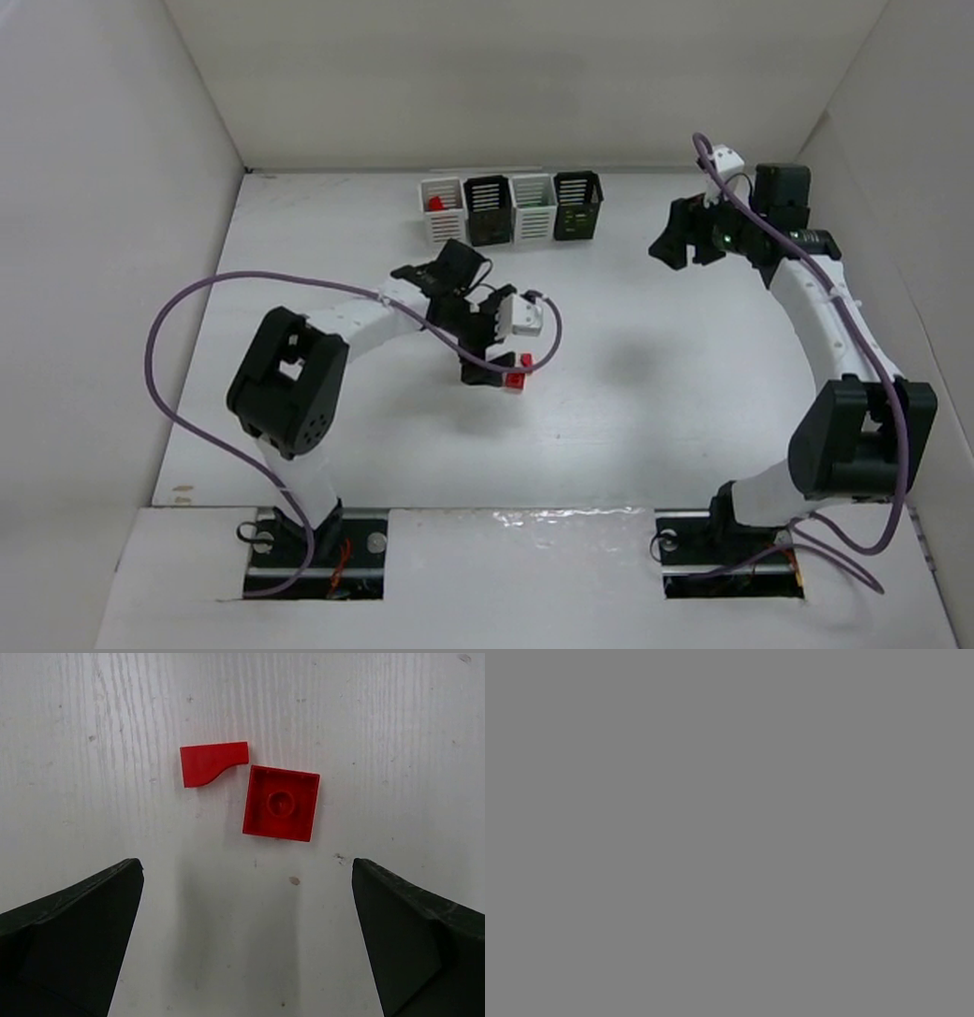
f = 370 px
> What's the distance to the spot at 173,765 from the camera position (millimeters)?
185
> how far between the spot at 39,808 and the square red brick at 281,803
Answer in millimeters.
122
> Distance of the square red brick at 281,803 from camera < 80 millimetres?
no
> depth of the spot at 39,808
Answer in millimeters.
189
